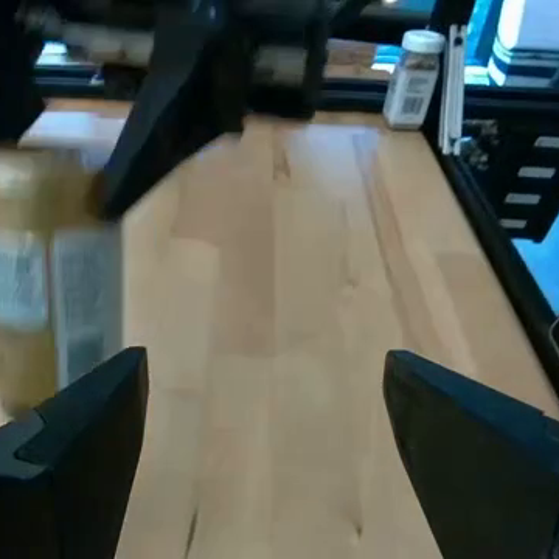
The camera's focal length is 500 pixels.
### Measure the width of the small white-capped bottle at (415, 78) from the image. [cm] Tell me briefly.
The small white-capped bottle at (415, 78) is roughly 5.1 cm across.

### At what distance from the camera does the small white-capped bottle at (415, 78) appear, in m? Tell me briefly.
In this image, the depth of the small white-capped bottle at (415, 78) is roughly 0.586 m.

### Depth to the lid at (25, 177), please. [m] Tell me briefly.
The lid at (25, 177) sits 0.167 m from the camera.

